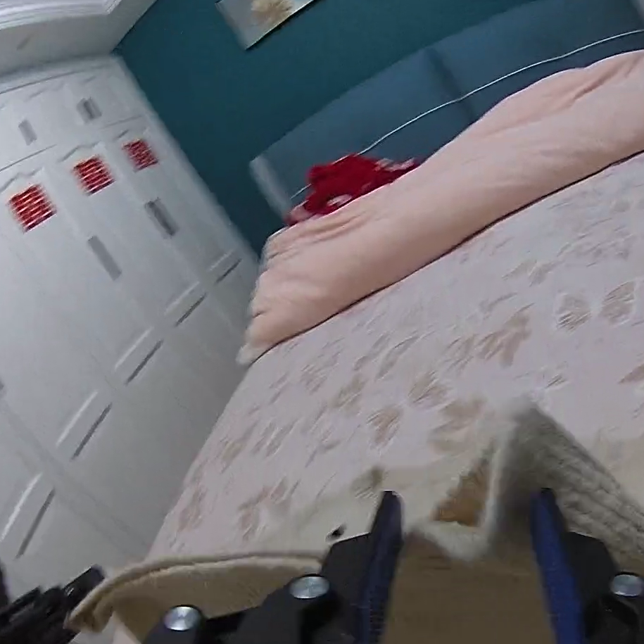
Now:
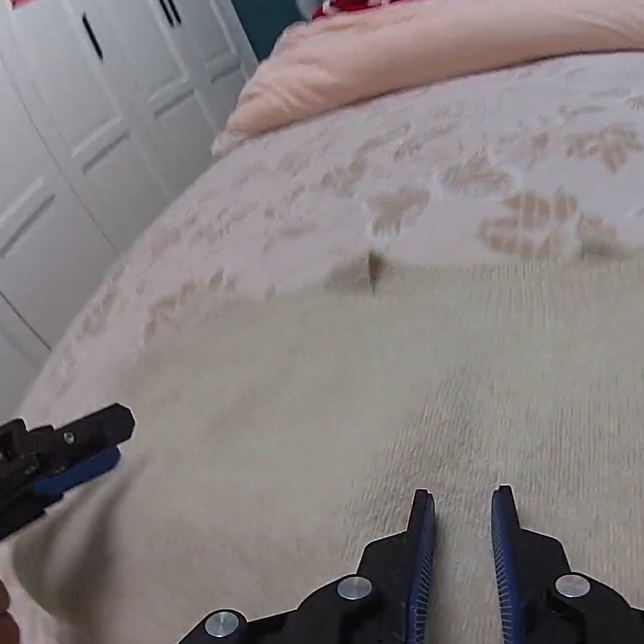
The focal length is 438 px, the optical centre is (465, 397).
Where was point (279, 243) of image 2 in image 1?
[318, 455]
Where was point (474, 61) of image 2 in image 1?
[425, 252]
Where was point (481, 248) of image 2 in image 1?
[431, 450]
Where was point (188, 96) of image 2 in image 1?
[201, 300]
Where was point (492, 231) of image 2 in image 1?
[436, 437]
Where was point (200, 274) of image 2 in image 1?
[269, 479]
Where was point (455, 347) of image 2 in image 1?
[416, 515]
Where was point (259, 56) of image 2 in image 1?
[252, 254]
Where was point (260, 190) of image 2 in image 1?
[293, 406]
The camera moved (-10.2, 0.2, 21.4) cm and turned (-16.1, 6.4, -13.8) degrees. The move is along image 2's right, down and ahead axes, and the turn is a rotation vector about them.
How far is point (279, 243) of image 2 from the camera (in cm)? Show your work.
In image 1: (318, 455)
Lens distortion: too large to triangulate
Depth by eye ≈ 38.2 cm
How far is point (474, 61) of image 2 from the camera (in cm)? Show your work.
In image 1: (425, 252)
Lens distortion: too large to triangulate
Depth by eye ≈ 66.3 cm
